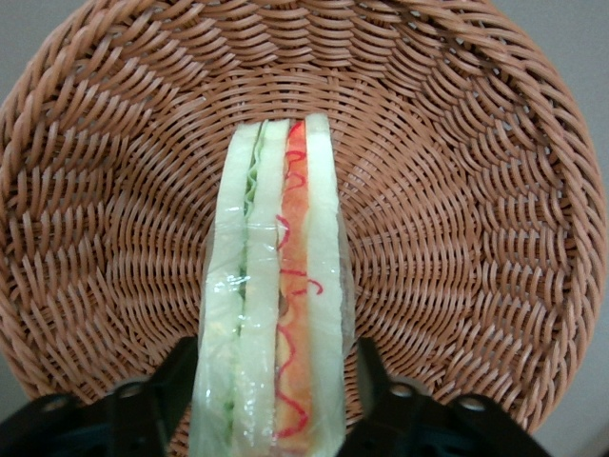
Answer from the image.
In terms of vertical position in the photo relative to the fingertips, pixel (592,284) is further up.
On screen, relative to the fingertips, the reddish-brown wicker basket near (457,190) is higher.
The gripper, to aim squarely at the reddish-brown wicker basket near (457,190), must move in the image up.
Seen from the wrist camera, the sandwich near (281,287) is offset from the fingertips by 3 mm to the right.
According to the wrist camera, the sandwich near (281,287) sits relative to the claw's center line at 39 mm up.
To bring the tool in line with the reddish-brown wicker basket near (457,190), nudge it right.
